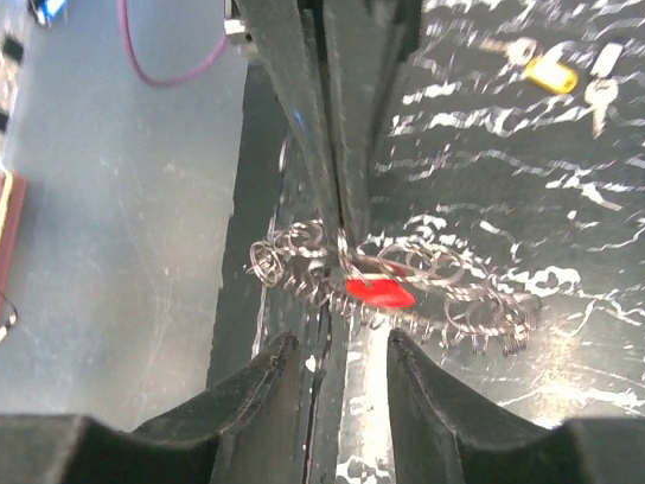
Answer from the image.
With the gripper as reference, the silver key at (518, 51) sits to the right.
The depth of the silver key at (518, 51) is 0.45 meters.
